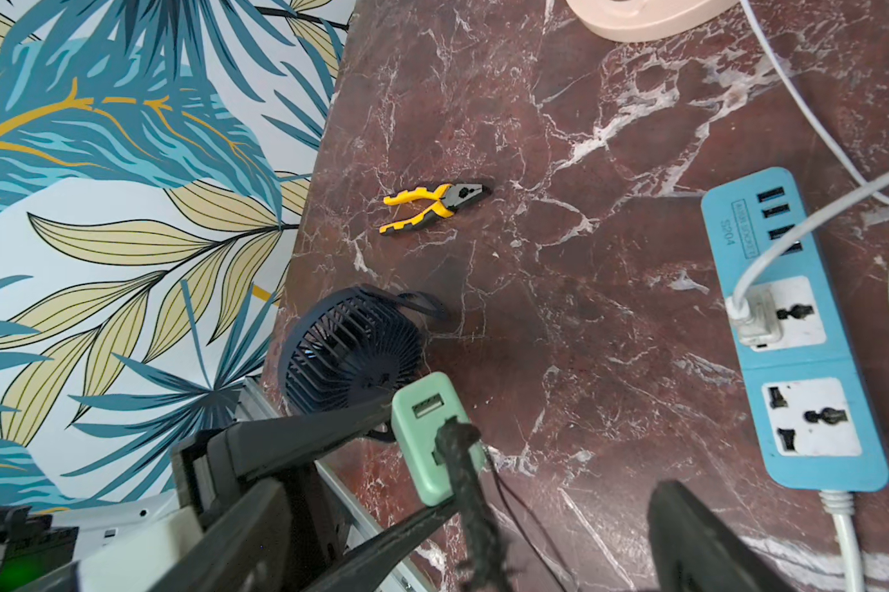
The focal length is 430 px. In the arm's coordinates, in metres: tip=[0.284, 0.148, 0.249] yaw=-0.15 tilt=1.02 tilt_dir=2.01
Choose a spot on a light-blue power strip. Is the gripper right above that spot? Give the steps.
Light-blue power strip: pixel (794, 336)
Spot straight below the gripper: (735, 448)
Offset right in the picture ≈ 0.044 m
Offset up in the picture ≈ 0.054 m
Picture right, in the arm's axes = (cos(yaw), sin(yaw)) = (cos(-0.15), sin(-0.15)) = (0.989, -0.149)
Picture up, in the arm's axes = (-sin(yaw), cos(yaw)) = (0.149, 0.989)
Move = offset right × picture right + offset up × picture up = 0.044 × (0.989, -0.149) + 0.054 × (0.149, 0.989) = (0.052, 0.047) m
Goal = tip + move = (0.284, 0.148) + (0.052, 0.047) = (0.336, 0.195) m
Length of the move = √(0.052² + 0.047²) = 0.070 m
Lined up (within 0.02 m)? 0.070 ≥ 0.02, so no
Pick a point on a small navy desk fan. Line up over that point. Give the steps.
Small navy desk fan: pixel (352, 348)
Spot straight below the gripper: (735, 448)
Offset right in the picture ≈ -0.275 m
Offset up in the picture ≈ 0.069 m
Picture right, in the arm's axes = (cos(yaw), sin(yaw)) = (cos(-0.15), sin(-0.15)) = (0.989, -0.149)
Picture up, in the arm's axes = (-sin(yaw), cos(yaw)) = (0.149, 0.989)
Move = offset right × picture right + offset up × picture up = -0.275 × (0.989, -0.149) + 0.069 × (0.149, 0.989) = (-0.262, 0.109) m
Goal = tip + move = (0.284, 0.148) + (-0.262, 0.109) = (0.022, 0.257) m
Length of the move = √((-0.262)² + 0.109²) = 0.284 m
Lined up already (within 0.02 m)? 0.284 ≥ 0.02, so no
